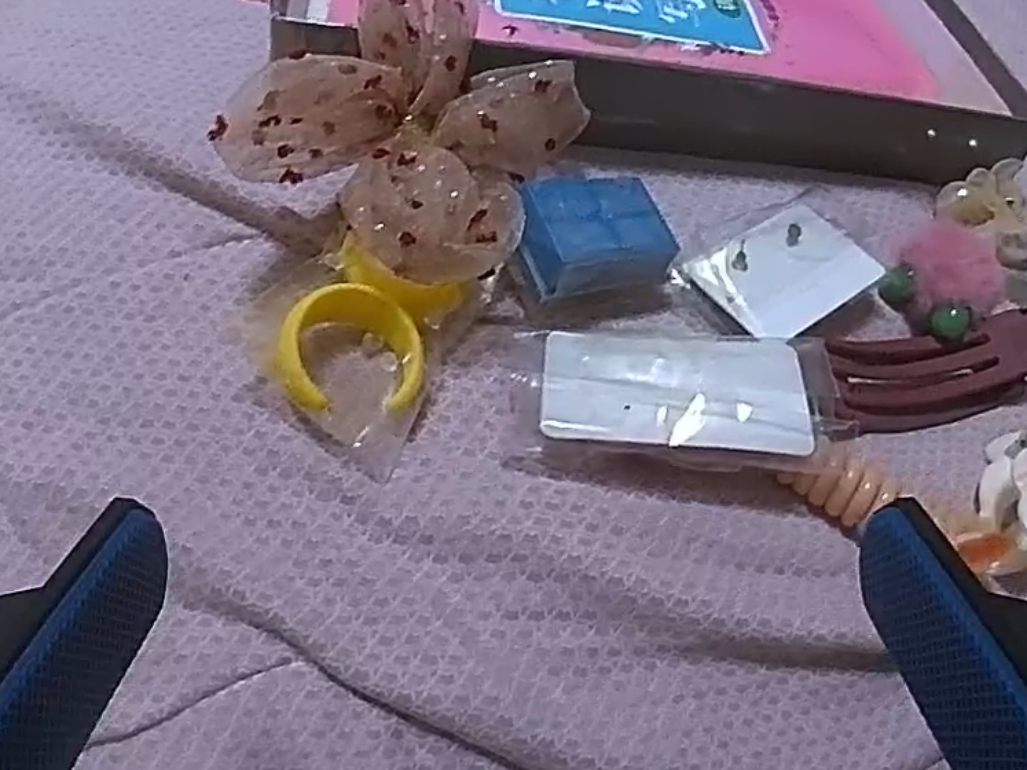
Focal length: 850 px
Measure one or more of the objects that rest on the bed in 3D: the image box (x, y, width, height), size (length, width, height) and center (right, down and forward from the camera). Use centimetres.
- clear plastic packet: [516, 330, 328, 140], [8.2, 3.8, 1.8], [4.4, 0.6, 21.9] cm
- clear plastic packet: [234, 241, 260, 240], [5.9, 5.8, 1.7], [-4.4, -1.5, 21.5] cm

